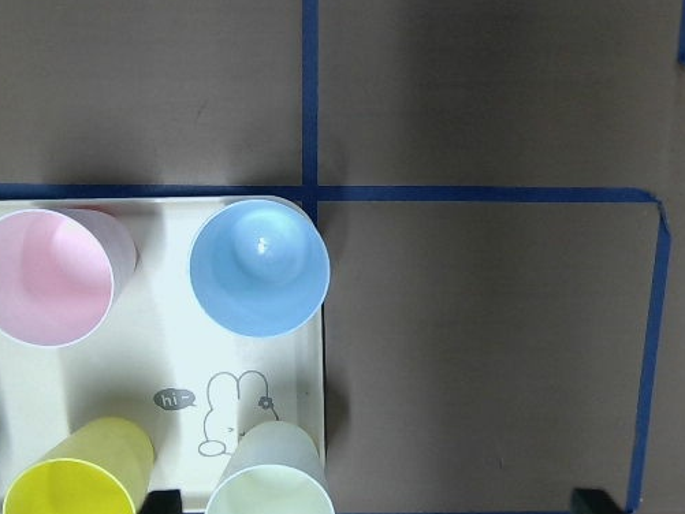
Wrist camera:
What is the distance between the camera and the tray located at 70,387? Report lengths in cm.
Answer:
43.4 cm
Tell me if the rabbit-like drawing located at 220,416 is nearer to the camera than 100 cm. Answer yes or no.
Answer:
yes
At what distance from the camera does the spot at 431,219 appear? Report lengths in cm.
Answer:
42.6 cm
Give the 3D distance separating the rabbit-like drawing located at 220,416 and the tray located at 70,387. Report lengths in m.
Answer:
0.105 m
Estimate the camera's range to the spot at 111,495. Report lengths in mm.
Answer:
430 mm
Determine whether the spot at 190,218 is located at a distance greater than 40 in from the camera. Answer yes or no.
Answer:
no
